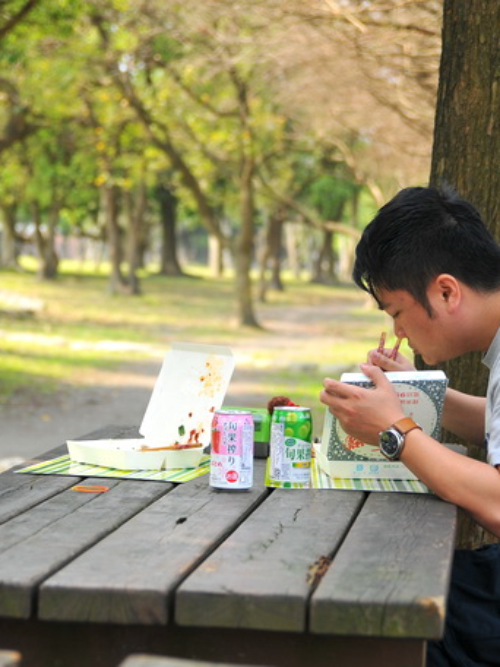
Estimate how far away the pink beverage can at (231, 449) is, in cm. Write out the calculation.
Endpoints: (232, 410), (230, 490)
Real size ≈ 21.9 cm
Size in the image = √((232 - 230)² + (490 - 410)²) = 80 px
Focal length ≈ 1170 px
Distance = focal length × real size / size in the image = 1170 × 21.9 / 80 = 320.3 cm
